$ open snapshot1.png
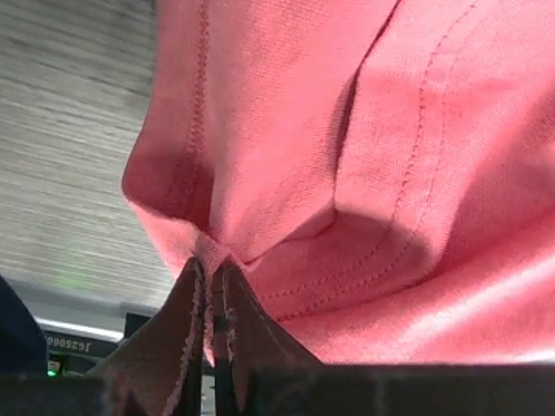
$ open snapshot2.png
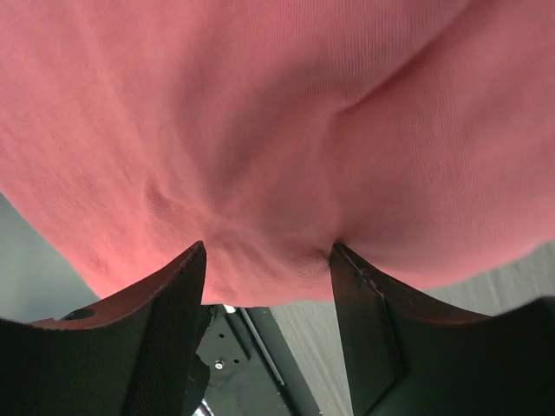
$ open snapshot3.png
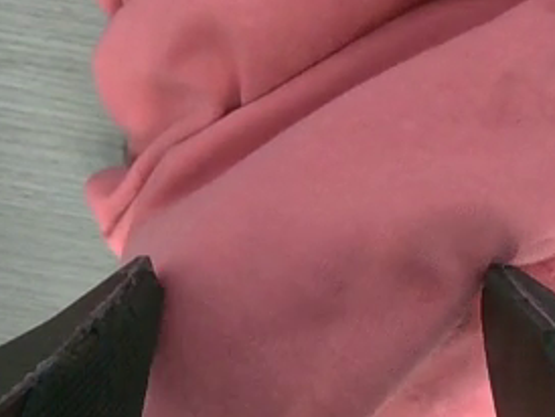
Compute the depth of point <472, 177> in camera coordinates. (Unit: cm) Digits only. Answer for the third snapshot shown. 15.3
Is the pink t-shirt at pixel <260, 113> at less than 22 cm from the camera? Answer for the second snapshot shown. yes
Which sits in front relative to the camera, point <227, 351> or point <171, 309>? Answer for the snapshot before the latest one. point <171, 309>
